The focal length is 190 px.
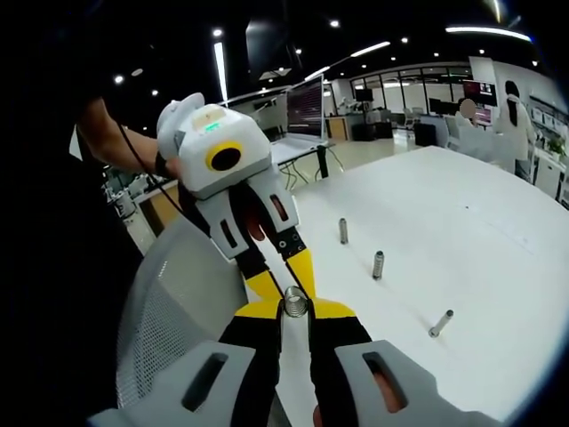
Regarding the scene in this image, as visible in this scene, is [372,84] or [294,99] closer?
[294,99]

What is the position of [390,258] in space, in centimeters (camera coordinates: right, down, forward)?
(18.6, 7.7, 31.4)

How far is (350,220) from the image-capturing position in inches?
17.68

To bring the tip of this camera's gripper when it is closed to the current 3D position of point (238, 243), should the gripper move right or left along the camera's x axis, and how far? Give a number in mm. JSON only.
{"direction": "left", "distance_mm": 48}

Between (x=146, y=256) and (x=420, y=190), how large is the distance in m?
0.688

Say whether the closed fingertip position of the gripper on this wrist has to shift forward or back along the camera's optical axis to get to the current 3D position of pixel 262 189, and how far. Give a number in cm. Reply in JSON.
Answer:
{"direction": "forward", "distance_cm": 4.1}

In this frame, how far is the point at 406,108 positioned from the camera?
4191mm

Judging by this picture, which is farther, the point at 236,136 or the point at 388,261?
the point at 388,261

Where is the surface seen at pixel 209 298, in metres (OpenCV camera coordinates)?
(-0.139, 0.137, 0.276)

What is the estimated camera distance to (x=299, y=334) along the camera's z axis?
236mm

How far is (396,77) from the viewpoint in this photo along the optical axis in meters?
3.921

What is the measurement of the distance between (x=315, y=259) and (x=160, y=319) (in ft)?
0.967

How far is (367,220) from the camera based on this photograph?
1.417 feet

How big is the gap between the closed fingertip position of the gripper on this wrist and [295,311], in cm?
0.9

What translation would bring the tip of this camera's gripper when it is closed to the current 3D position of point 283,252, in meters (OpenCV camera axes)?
(-0.011, -0.033, 0.029)

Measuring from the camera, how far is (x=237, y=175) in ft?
0.496

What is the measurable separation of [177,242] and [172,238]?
1.1 cm

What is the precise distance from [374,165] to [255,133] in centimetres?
74.4

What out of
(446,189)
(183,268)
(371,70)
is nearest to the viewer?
(183,268)

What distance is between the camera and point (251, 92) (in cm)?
536.7

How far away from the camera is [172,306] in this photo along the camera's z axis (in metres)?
0.205

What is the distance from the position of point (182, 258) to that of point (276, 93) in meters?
6.840

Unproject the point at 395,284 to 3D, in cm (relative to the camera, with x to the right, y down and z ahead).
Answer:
(17.2, 11.0, 26.5)

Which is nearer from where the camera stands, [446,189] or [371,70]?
[446,189]

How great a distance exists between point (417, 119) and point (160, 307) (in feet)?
18.233

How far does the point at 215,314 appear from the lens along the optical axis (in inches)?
10.36

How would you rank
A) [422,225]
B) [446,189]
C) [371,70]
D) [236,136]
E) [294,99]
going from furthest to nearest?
[371,70]
[294,99]
[446,189]
[422,225]
[236,136]
